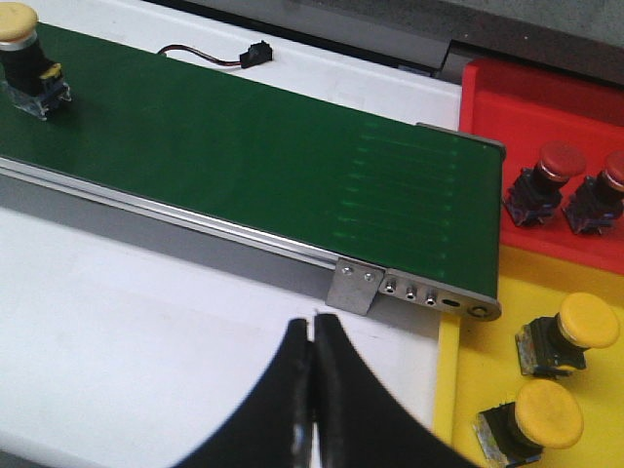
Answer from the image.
Along the tool's pointing axis, how far past the tip is the long green conveyor belt at (338,180)? A rough figure will do. Use a full sentence. Moving straight along its axis, the tool tip reaches the level of the long green conveyor belt at (338,180) after 26 cm.
Which direction and how far sideways to align the fingertips with the round yellow mushroom-head push button at (18,19)? A rough figure will do. Use a full sentence. Compared with the fingertips, the round yellow mushroom-head push button at (18,19) sits off to the side by 19 cm to the left.
What is the full left/right, up/down, forward/back move of the jaws toward the yellow tray at (480,377)? A rough figure will do. Use a full sentence. The fingertips will meet the yellow tray at (480,377) after a gripper-frame move of 13 cm to the right, 16 cm down and 20 cm forward.
How far is the round yellow mushroom-head push button at (18,19) beyond where the jaws currently end, along the gripper axis? A rough figure will do. Use a full sentence. The forward distance from the fingertips along the gripper's pointing direction to the round yellow mushroom-head push button at (18,19) is 25 cm.
In the left-right direction, how far is the long green conveyor belt at (338,180) from the fingers? A rough figure will do. Use a full sentence. For the fingers to line up with the long green conveyor belt at (338,180), the hand should shift 2 cm to the right.
wrist cam: the round yellow mushroom-head push button at (18,19) above or below the jaws' center line, how far
A rough figure will do. Use a full sentence. The gripper's vertical error to the round yellow mushroom-head push button at (18,19), expressed in its own frame, is 9 cm up.
